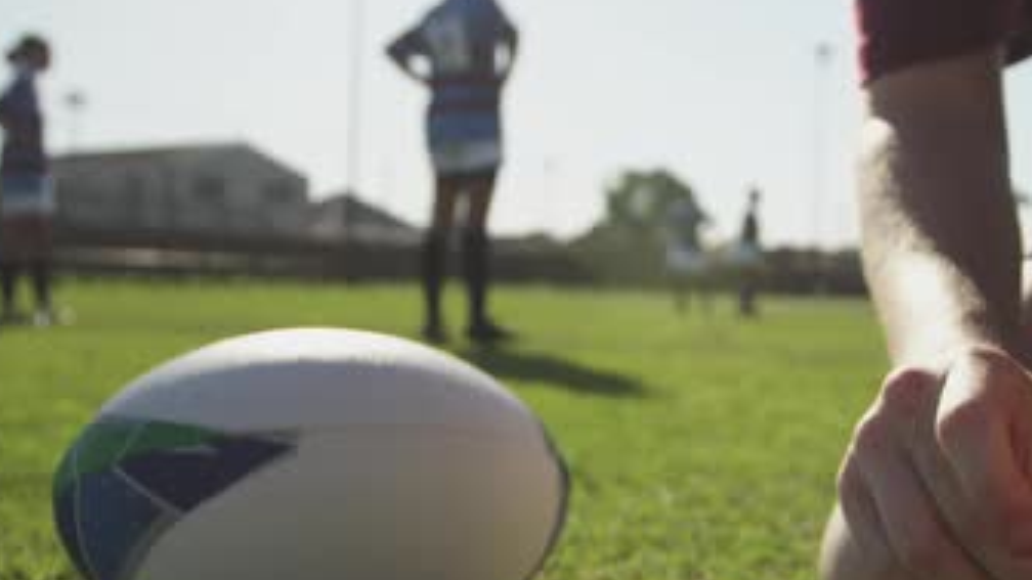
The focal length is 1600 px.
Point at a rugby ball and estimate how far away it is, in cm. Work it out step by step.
Pixel: (311, 495)
Edge pixels: (53, 501), (563, 489)
Apparent size = √((563 - 53)² + (501 - 489)²) = 510 px
Physical size ≈ 27.0 cm
Depth = focal length · physical size / apparent size = 1600 · 27.0 / 510 = 84.7 cm
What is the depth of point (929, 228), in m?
0.739
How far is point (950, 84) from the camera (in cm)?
81.9
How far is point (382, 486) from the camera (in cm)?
84.1
